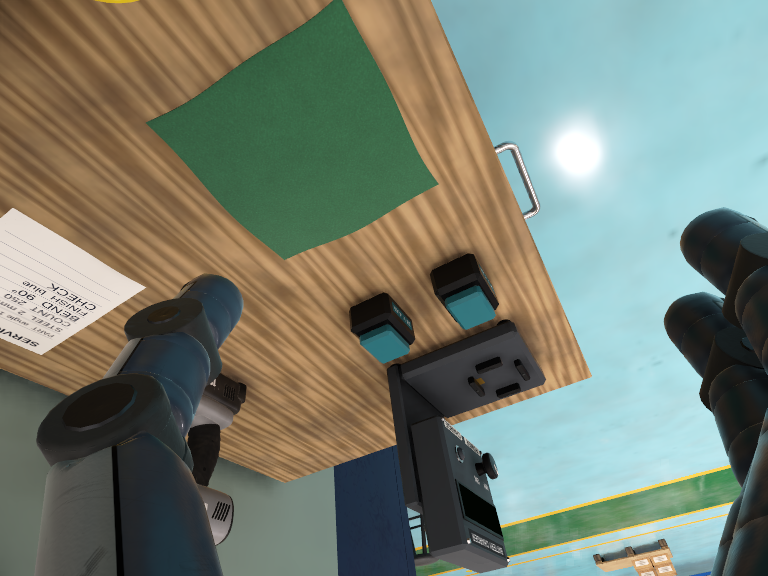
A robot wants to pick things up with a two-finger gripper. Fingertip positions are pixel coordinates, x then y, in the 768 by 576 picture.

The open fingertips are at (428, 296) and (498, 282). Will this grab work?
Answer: Yes

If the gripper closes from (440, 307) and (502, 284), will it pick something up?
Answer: Yes

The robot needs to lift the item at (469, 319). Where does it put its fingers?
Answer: [[435, 305], [496, 279]]

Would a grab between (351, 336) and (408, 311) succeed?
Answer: Yes

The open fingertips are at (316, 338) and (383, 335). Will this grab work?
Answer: No

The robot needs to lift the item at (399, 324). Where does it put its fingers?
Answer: [[346, 328], [414, 323]]

